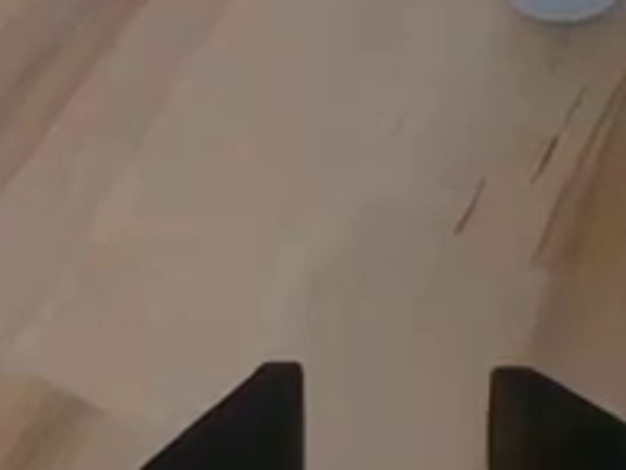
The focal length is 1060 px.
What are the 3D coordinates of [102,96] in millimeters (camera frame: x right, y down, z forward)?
(-48, -32, 243)

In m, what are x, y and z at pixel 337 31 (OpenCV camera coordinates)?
(0.006, -0.048, 0.251)

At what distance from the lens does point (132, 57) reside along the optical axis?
0.814ft

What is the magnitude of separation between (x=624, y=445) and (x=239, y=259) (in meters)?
0.14

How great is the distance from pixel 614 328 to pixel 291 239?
69 mm

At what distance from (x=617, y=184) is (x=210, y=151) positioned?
0.09 meters

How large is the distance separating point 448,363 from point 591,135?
6.5cm

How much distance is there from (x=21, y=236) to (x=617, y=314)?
126 millimetres

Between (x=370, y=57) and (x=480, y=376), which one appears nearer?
(x=480, y=376)

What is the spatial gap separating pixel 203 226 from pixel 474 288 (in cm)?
5.9

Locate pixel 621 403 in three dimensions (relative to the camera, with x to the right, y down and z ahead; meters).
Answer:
(0.061, 0.033, 0.207)

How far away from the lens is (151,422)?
0.21m

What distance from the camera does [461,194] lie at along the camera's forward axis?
0.754 feet

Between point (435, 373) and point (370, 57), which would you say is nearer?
point (435, 373)

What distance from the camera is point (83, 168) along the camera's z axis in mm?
234

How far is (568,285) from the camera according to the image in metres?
0.22

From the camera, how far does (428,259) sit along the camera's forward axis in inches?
8.76

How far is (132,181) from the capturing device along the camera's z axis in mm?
232

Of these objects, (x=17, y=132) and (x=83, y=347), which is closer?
(x=83, y=347)

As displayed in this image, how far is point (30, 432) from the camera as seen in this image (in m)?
0.20

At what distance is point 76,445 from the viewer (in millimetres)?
204
